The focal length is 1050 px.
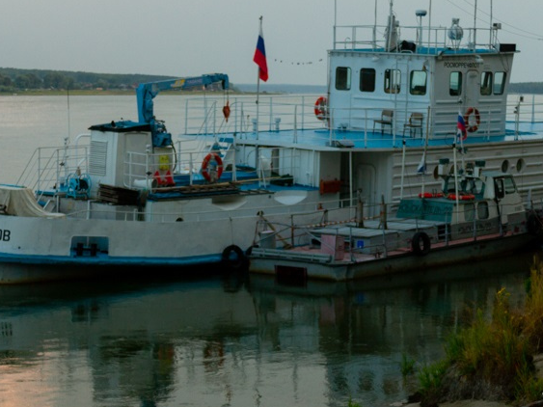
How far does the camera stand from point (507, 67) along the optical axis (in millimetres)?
27979

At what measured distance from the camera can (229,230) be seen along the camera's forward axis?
2342 cm

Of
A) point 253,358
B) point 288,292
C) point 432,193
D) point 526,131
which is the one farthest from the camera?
point 526,131

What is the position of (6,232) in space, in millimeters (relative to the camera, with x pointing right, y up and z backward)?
(-5348, -590, -21704)

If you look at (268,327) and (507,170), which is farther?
(507,170)

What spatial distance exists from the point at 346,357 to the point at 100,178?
384 inches

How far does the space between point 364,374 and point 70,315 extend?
7070mm

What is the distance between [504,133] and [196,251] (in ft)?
33.3

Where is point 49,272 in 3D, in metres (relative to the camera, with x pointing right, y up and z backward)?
(-4.61, -1.44, -22.34)

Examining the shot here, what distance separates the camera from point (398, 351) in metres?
16.7

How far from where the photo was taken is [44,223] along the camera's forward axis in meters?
21.7

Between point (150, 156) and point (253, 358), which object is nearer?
point (253, 358)

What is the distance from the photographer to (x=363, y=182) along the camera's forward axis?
25695 mm

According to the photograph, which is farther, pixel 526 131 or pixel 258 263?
pixel 526 131

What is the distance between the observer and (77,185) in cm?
2399

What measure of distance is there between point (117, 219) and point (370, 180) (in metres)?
6.40

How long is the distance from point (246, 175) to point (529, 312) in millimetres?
13348

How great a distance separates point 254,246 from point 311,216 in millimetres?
1803

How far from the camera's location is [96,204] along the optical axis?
2305 centimetres

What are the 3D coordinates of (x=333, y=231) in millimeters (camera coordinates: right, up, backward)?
(1358, -625, -22996)

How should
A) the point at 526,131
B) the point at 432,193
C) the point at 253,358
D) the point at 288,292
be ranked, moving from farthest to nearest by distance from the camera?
the point at 526,131, the point at 432,193, the point at 288,292, the point at 253,358

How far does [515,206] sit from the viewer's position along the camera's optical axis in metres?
25.9

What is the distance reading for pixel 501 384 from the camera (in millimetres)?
11616
